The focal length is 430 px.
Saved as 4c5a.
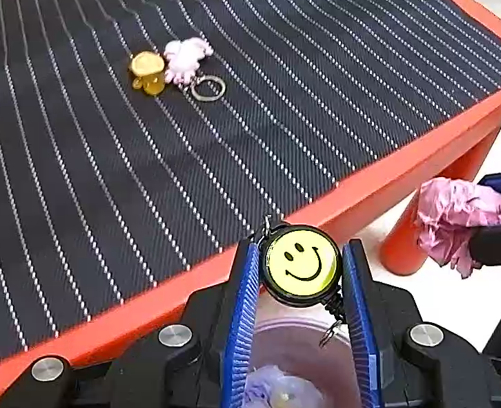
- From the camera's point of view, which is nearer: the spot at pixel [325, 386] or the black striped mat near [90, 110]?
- The black striped mat near [90, 110]
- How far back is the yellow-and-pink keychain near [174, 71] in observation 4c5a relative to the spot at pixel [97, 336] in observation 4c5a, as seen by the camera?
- 93 millimetres
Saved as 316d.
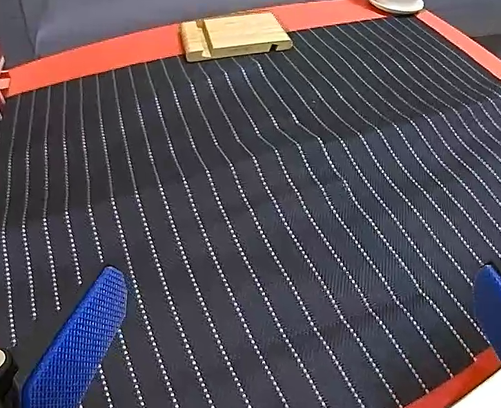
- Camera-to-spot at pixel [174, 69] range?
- 462 millimetres
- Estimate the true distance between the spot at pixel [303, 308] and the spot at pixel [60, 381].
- 213 millimetres
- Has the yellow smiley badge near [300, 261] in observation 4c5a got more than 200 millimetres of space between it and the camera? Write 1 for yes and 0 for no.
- 0
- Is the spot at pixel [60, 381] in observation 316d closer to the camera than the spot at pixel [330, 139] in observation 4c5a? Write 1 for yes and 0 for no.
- 1
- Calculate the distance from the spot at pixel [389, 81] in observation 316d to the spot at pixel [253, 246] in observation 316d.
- 264 millimetres
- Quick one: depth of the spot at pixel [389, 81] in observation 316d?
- 446 millimetres
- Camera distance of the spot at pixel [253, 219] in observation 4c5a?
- 240 millimetres
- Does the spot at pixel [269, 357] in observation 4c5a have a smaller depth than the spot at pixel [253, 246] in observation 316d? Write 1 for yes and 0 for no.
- 0
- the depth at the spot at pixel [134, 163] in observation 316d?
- 366 millimetres
